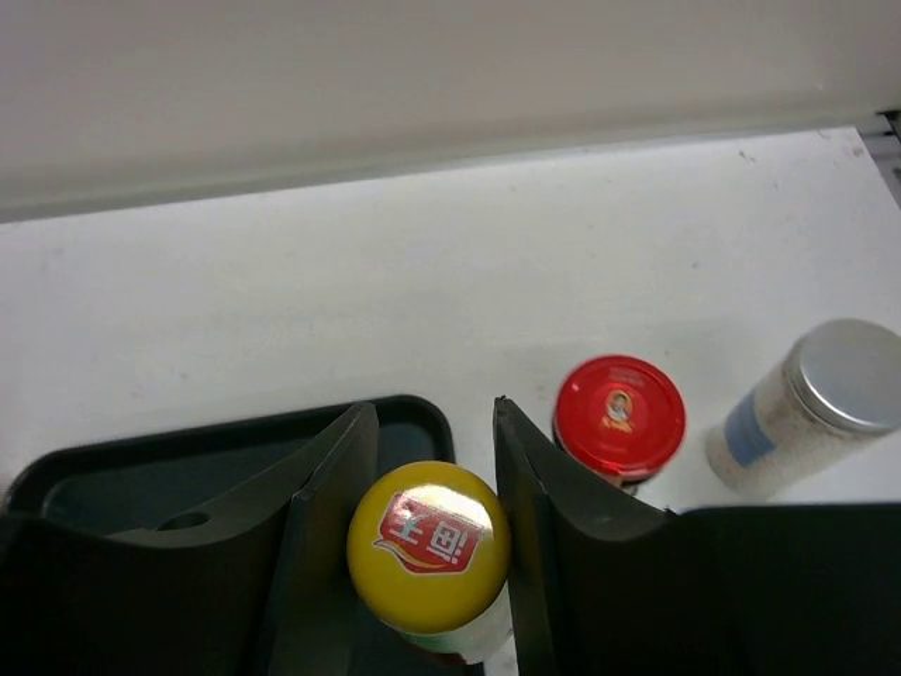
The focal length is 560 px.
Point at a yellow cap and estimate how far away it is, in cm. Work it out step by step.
Location: (430, 534)
Opposite edges: (429, 461), (429, 633)
Apparent size = 633 - 461 = 172 px
Real size ≈ 3.1 cm
Distance from the camera = focal length · real size / apparent size = 560 · 3.1 / 172 = 10.1 cm
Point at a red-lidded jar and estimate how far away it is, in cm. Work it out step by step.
Location: (621, 409)
Opposite edges: (567, 379), (674, 453)
Apparent size = √((674 - 567)² + (453 - 379)²) = 130 px
Real size ≈ 6.3 cm
Distance from the camera = focal length · real size / apparent size = 560 · 6.3 / 130 = 27.1 cm
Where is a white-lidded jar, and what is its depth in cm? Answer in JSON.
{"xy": [831, 397], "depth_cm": 26.1}
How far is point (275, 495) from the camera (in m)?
0.09
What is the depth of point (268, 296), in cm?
50.1
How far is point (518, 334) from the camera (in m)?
0.46
